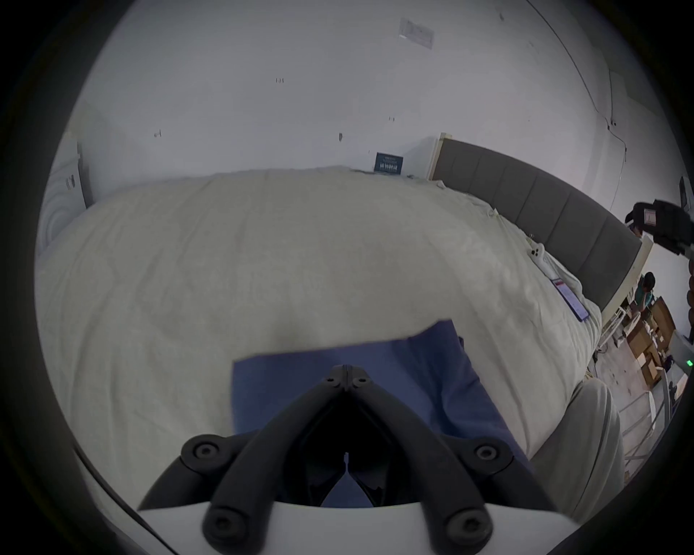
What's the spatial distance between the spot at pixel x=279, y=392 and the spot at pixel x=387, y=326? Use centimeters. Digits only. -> 14.3
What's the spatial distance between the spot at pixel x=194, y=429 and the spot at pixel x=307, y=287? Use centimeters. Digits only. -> 20.9
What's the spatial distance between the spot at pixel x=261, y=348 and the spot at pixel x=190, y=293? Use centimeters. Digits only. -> 13.3
